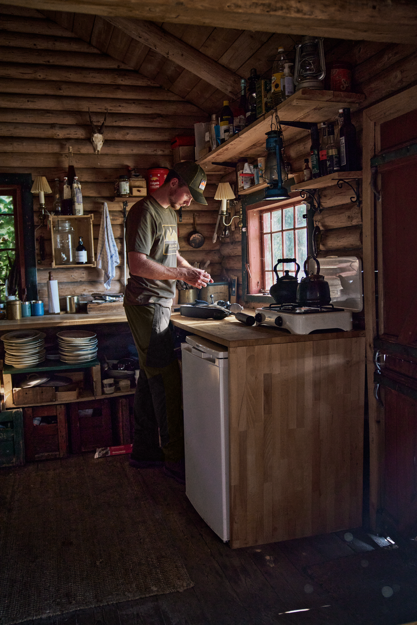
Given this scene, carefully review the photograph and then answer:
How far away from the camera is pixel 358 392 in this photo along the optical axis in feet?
8.41

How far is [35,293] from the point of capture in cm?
423

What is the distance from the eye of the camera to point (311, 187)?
2.77 meters

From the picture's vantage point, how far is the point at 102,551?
2.43 m

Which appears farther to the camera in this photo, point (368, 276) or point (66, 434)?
point (66, 434)

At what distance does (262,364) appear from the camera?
7.75ft

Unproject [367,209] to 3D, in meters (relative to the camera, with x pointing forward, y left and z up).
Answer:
(2.45, -0.81, 0.53)

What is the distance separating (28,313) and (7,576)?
7.42 ft

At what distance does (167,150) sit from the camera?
451 centimetres

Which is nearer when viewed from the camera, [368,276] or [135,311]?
[368,276]

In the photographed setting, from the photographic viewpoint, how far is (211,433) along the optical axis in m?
2.47

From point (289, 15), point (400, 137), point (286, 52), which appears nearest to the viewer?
point (289, 15)

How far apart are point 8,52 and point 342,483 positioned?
4.10m

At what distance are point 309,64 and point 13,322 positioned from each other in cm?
272

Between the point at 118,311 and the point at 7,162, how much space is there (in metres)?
1.59

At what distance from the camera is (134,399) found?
3.45 m

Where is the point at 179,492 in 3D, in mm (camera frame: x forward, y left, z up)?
(3062, 185, -1149)

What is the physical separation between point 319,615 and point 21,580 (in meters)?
1.35

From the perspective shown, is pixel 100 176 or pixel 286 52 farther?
pixel 100 176

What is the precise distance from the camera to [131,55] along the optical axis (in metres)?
4.08

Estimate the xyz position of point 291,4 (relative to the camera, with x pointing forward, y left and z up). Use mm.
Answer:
(1747, -301, 1120)

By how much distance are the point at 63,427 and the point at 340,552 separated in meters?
2.23

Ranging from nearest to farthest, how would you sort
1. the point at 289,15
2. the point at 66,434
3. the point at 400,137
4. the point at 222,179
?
the point at 289,15, the point at 400,137, the point at 66,434, the point at 222,179
